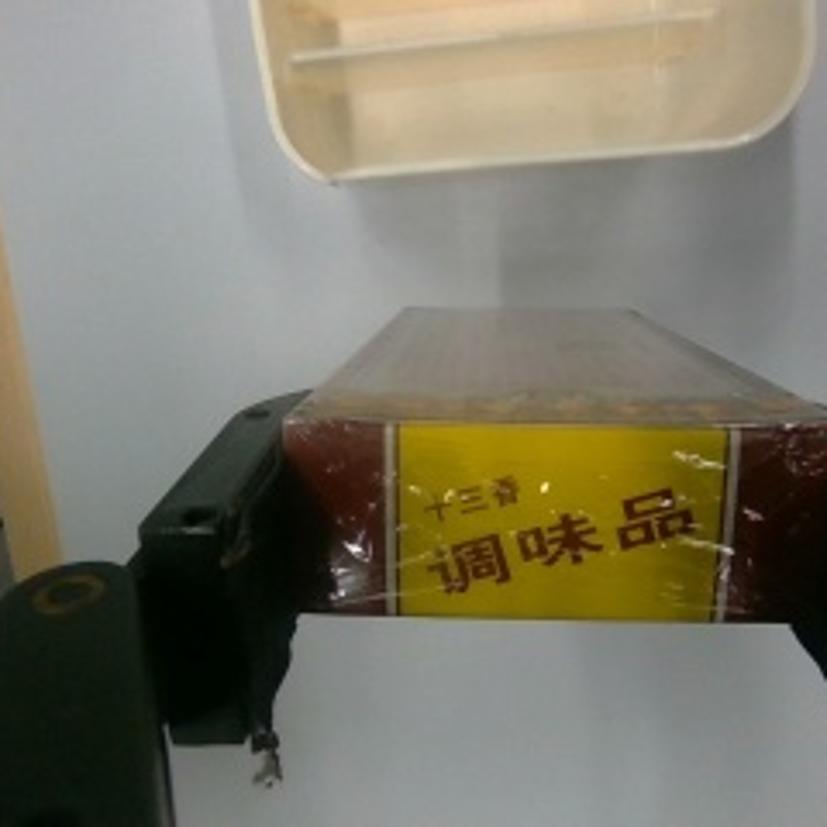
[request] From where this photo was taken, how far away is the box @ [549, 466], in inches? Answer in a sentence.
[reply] The range from the camera to the box @ [549, 466] is 2.7 in.
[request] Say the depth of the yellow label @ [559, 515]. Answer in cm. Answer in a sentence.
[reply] The yellow label @ [559, 515] appears at a camera distance of 7.1 cm.
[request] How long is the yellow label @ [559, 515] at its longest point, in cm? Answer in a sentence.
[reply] The physical length of the yellow label @ [559, 515] comes to roughly 3.1 cm.
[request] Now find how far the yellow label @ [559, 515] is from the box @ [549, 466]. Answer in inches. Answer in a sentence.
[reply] Between the box @ [549, 466] and the yellow label @ [559, 515], the distance is 0.2 in.
